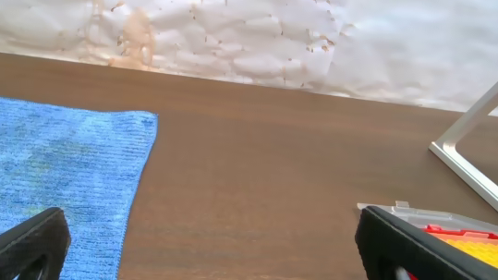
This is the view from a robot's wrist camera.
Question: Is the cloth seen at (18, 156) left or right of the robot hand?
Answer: left

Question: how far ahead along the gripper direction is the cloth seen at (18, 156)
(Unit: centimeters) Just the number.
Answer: 20.2

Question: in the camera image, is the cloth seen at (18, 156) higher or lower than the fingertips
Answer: higher

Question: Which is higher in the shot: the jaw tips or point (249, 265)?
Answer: the jaw tips

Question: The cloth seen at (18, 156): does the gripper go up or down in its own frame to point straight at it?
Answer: down

